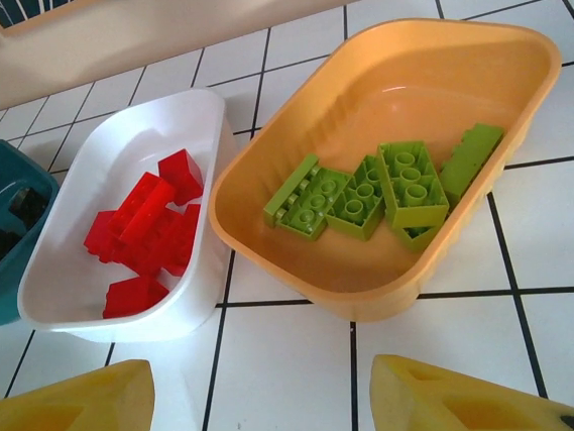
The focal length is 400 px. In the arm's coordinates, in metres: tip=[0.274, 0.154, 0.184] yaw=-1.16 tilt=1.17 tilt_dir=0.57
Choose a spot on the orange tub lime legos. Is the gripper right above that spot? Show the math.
Orange tub lime legos: pixel (372, 193)
Going straight down, the gripper lands: below the image
Error right in the image ≈ 0.039 m
Error up in the image ≈ 0.172 m
Image right, in the arm's axes = (cos(yaw), sin(yaw)) = (cos(-1.16), sin(-1.16)) = (0.399, -0.917)
Image up, in the arm's axes = (-sin(yaw), cos(yaw)) = (0.917, 0.399)
Move = error right * image right + error up * image up = 0.039 * (0.399, -0.917) + 0.172 * (0.917, 0.399) = (0.173, 0.033) m
Target = tip + move = (0.274, 0.154) + (0.173, 0.033) = (0.447, 0.187) m
Distance to move = sqrt(0.173^2 + 0.033^2) = 0.176 m
Lined up (within 0.02 m)? 0.176 >= 0.02, so no
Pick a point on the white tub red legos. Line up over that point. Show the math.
White tub red legos: pixel (145, 229)
Going straight down, the gripper lands: below the image
Error right in the image ≈ -0.151 m
Error up in the image ≈ 0.188 m
Image right, in the arm's axes = (cos(yaw), sin(yaw)) = (cos(-1.16), sin(-1.16)) = (0.399, -0.917)
Image up, in the arm's axes = (-sin(yaw), cos(yaw)) = (0.917, 0.399)
Move = error right * image right + error up * image up = -0.151 * (0.399, -0.917) + 0.188 * (0.917, 0.399) = (0.112, 0.213) m
Target = tip + move = (0.274, 0.154) + (0.112, 0.213) = (0.386, 0.367) m
Distance to move = sqrt(0.112^2 + 0.213^2) = 0.241 m
Lined up before the move (within 0.02 m)? 0.241 >= 0.02, so no
